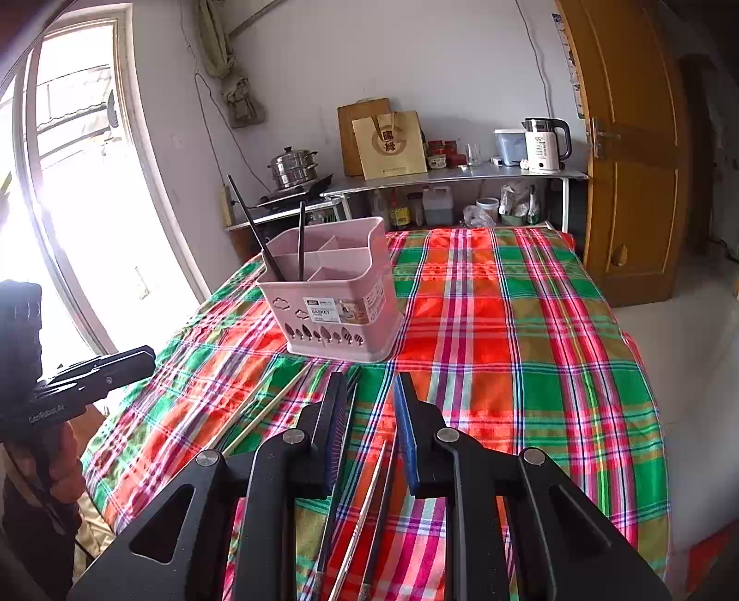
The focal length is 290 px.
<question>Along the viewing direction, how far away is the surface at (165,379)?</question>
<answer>Estimated at 38.6 centimetres.</answer>
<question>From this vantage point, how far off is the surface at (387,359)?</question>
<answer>It's roughly 32.7 centimetres from the lens.</answer>
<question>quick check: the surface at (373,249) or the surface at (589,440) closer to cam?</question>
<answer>The surface at (589,440), it seems.</answer>
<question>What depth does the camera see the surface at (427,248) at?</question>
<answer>54.3 centimetres or so.</answer>
